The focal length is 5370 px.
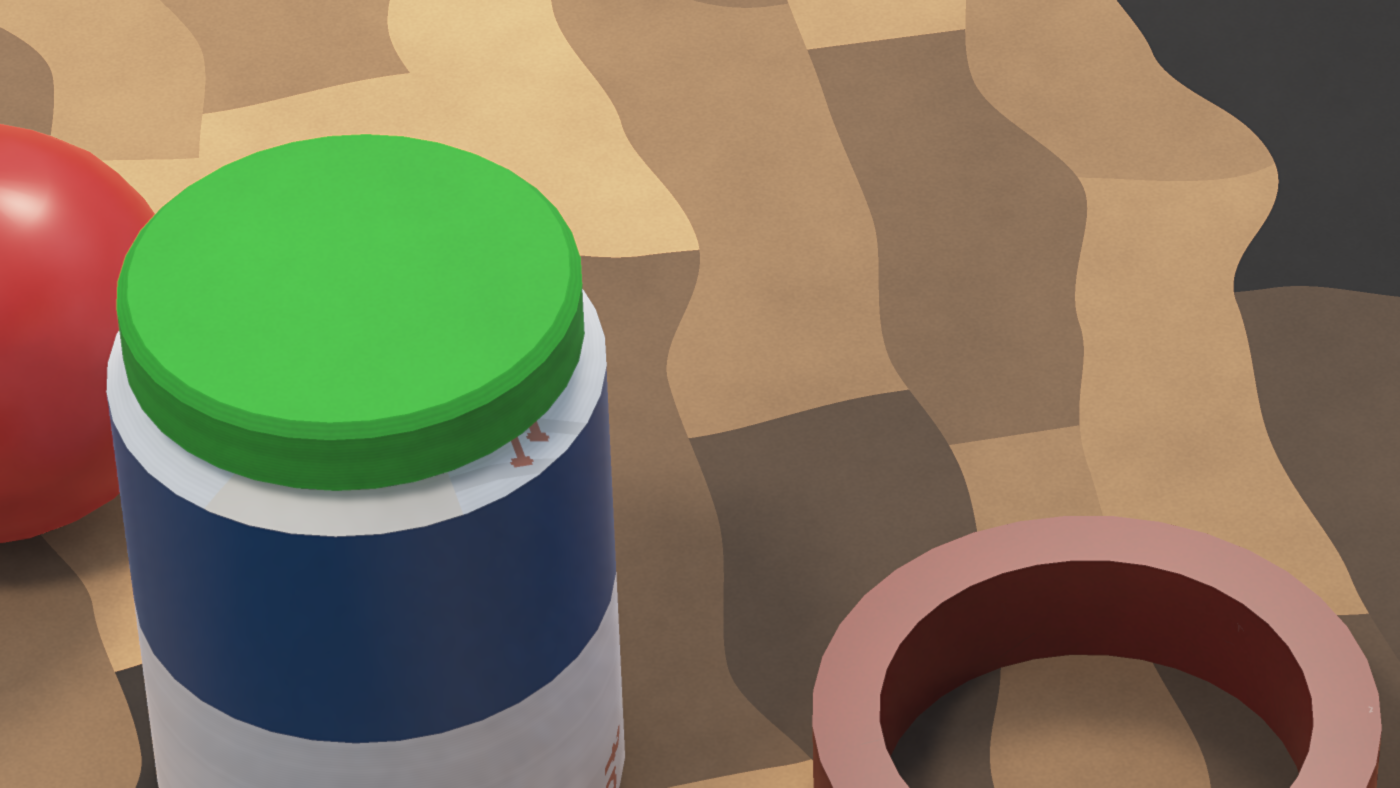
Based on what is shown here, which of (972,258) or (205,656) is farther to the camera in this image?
(972,258)

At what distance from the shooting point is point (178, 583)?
35.16 inches

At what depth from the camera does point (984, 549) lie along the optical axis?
0.972 metres

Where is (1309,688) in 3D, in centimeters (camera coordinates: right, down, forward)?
(10.7, 5.2, 94.4)

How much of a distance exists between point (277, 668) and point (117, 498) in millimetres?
140

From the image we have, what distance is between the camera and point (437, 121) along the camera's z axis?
3.629 feet

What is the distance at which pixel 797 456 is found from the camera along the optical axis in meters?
1.027

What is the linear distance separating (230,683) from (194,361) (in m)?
0.061

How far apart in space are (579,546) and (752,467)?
0.423ft

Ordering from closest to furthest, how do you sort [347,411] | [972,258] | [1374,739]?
1. [347,411]
2. [1374,739]
3. [972,258]

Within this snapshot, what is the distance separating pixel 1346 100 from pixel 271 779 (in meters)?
0.309

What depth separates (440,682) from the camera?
0.894 meters

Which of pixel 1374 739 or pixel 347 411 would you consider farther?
pixel 1374 739

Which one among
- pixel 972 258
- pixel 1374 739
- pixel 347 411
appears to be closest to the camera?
pixel 347 411

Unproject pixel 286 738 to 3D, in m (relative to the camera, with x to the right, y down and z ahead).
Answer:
(-0.070, 0.058, 0.903)

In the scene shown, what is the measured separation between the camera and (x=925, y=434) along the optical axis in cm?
103.1

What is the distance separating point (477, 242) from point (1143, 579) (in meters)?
0.153

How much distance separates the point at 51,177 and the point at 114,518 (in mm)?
73

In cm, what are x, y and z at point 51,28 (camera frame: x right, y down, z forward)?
(-13.7, -7.7, 113.2)

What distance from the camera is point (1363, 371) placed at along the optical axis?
3.418 ft

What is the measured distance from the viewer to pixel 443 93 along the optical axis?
1113 mm

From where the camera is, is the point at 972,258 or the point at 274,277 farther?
the point at 972,258

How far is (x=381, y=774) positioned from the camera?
2.972 feet
